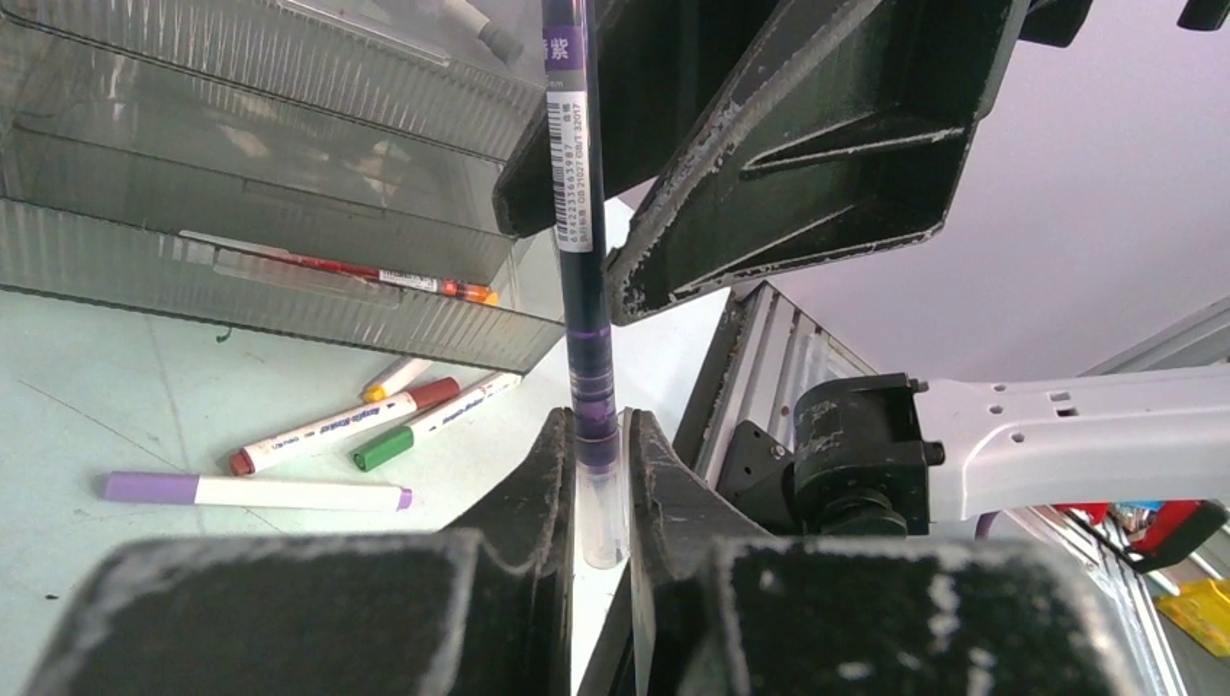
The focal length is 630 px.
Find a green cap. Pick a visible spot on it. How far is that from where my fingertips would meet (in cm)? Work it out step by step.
Where the fingertips would meet: pixel (611, 424), depth ~ 14.9 cm
Green cap: pixel (382, 448), depth ~ 32.0 cm
Ahead = object depth - fingertip depth = 32.0 - 14.9 = 17.1 cm
Right of the fingertips ~ -12.0 cm
Down from the fingertips ~ 3.3 cm
Straight-line distance = sqrt(ahead**2 + right**2 + down**2) = sqrt(17.1**2 + (-12.0)**2 + 3.3**2) = 21.1 cm
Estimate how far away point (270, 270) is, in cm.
24.3
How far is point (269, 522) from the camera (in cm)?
27.9
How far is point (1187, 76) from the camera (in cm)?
45.8
